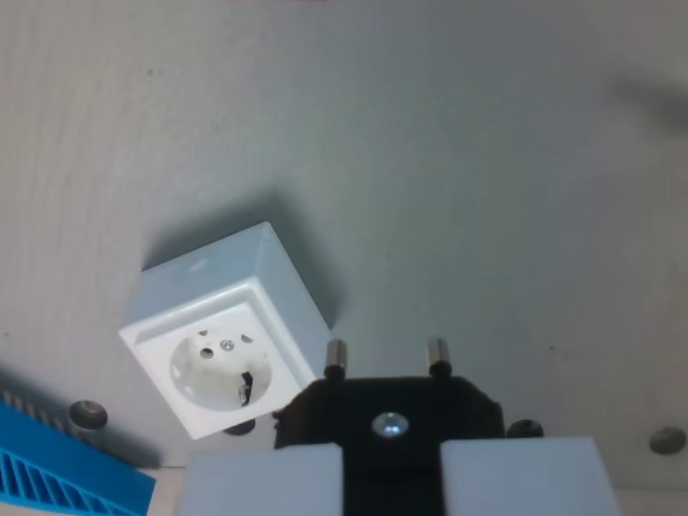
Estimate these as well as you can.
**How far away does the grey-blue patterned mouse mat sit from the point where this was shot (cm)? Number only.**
can't see any grey-blue patterned mouse mat

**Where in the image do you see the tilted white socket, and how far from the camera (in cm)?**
<227, 332>, 35.6 cm

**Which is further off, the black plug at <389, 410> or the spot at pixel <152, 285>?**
spot at pixel <152, 285>

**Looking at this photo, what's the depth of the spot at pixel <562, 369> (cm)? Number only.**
40.1

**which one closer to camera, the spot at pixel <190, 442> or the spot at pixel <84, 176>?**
spot at pixel <84, 176>

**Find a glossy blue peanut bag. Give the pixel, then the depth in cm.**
not in this picture

